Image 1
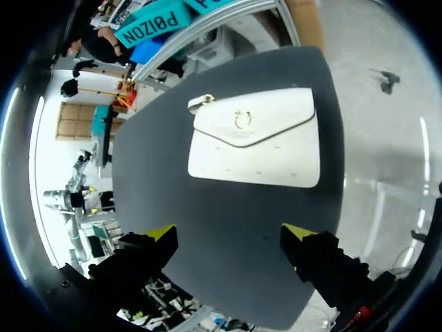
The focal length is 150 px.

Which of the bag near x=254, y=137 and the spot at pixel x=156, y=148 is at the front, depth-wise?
the bag near x=254, y=137
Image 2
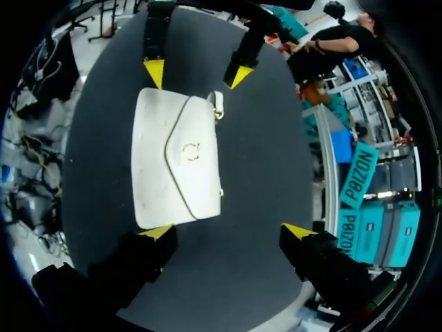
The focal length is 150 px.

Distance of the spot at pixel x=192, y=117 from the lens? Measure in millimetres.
210 millimetres
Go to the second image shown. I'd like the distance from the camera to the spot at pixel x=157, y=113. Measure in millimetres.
180 millimetres
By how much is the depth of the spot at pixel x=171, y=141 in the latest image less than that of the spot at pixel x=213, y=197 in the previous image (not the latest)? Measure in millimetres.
112 millimetres
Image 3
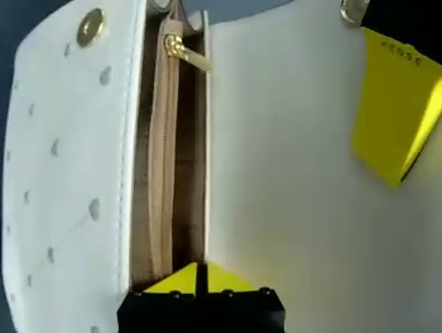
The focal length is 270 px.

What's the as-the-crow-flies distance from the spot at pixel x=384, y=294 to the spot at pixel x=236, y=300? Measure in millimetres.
49 millimetres
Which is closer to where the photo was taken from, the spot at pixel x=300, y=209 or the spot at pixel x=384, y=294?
the spot at pixel x=384, y=294
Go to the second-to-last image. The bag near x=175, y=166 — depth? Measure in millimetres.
189 millimetres
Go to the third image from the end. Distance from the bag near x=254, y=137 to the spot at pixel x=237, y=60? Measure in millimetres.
221 millimetres
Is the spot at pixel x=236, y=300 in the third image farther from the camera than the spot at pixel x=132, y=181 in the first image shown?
no
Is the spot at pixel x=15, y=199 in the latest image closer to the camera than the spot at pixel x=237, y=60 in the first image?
yes
